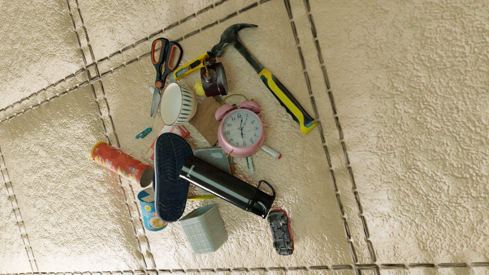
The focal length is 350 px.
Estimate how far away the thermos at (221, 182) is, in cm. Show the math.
Edge pixels: (183, 163), (273, 202)
Physical span parallel to the image plane ~ 25.0 cm
Apparent span = sqrt((273 - 183)**2 + (202 - 163)**2) = 98 px
Distance from the camera = focal length * physical span / apparent span = 350 * 25.0 / 98 = 89.3 cm
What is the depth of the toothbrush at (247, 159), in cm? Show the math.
Edge pixels: (236, 105), (252, 174)
Physical span parallel to the image plane ~ 18.5 cm
Apparent span = sqrt((252 - 236)**2 + (174 - 105)**2) = 71 px
Distance from the camera = focal length * physical span / apparent span = 350 * 18.5 / 71 = 91.2 cm
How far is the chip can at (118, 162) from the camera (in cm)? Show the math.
Edge pixels: (91, 148), (152, 180)
Physical span parallel to the image plane ~ 21.5 cm
Apparent span = sqrt((152 - 91)**2 + (180 - 148)**2) = 69 px
Distance from the camera = focal length * physical span / apparent span = 350 * 21.5 / 69 = 109.1 cm
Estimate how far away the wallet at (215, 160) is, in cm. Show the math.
Edge pixels: (193, 152), (232, 172)
Physical span parallel to the image plane ~ 11.9 cm
Apparent span = sqrt((232 - 193)**2 + (172 - 152)**2) = 44 px
Distance from the camera = focal length * physical span / apparent span = 350 * 11.9 / 44 = 94.7 cm
